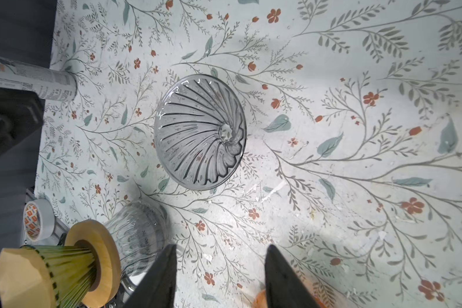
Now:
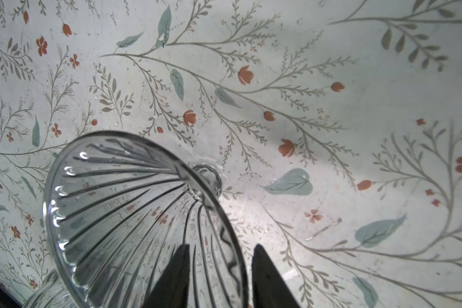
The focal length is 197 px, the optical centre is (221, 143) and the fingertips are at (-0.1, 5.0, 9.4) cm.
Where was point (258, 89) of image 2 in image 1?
[258, 73]
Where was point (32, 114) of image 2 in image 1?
[124, 104]
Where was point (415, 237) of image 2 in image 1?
[349, 145]
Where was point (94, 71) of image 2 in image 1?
[167, 73]
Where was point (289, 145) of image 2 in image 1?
[276, 101]
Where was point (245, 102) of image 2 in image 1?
[251, 80]
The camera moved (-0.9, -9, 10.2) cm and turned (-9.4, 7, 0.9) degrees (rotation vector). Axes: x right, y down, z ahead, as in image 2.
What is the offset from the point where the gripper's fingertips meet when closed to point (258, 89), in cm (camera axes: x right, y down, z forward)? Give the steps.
In image 1: (258, 73)
Lens distortion: small, but non-square pixels can throw off triangulation
Depth by eye ~ 13.7 cm
Right of the camera ~ 2.6 cm
Down from the camera ~ -3.5 cm
From the fingertips = (right, down, depth) - fingertips = (2.6, -3.5, 13.7) - (-0.1, 5.0, 9.4) = (2.7, -8.5, 4.3) cm
Between the fingers? no
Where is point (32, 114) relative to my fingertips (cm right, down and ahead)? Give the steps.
In image 1: (124, 104)
Lens distortion: small
Corrected for the turn = (124, 104) rotated by (9.4, -7, -0.9) degrees = (85, 67)
Shift in x = 85 - 32 = 53 px
Pixels from centre = 85 - 221 = -136 px
Depth = (focal length * move right - pixels from centre * move ahead) / shift = (197 * (-0.9) - (-136) * 10.2) / 53 = (-177.3 - (-1387.2)) / 53 = 1209.9 / 53 = 22.8 cm
Right of the camera ~ -21.9 cm
Down from the camera ~ -3.1 cm
From the fingertips = (right, down, depth) - fingertips = (-21.9, -3.1, 22.8) - (-0.1, 5.0, 9.4) = (-21.8, -8.1, 13.4) cm
Between the fingers? no
